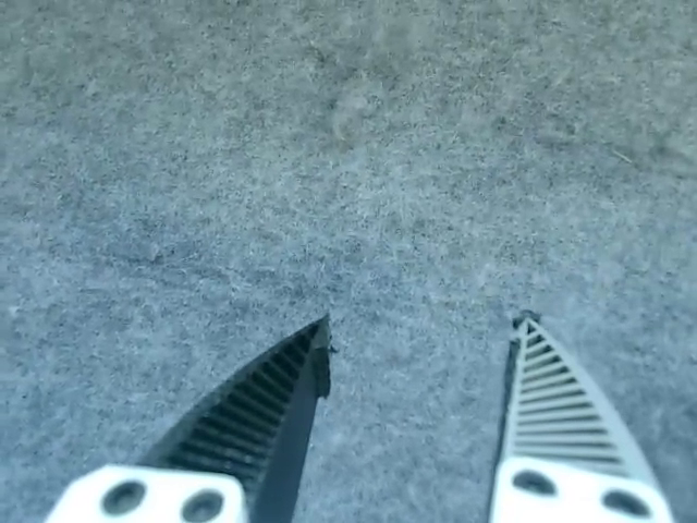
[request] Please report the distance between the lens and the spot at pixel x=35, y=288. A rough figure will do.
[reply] Roughly 20 centimeters.
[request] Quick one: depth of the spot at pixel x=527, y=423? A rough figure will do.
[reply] The spot at pixel x=527, y=423 sits about 9 centimeters away.
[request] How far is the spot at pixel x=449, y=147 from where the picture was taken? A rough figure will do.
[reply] 21 centimeters or so.
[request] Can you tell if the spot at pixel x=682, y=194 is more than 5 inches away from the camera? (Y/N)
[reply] Y.
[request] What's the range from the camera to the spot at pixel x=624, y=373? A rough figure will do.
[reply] About 18 centimeters.
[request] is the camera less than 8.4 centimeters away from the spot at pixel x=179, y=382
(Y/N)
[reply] N.
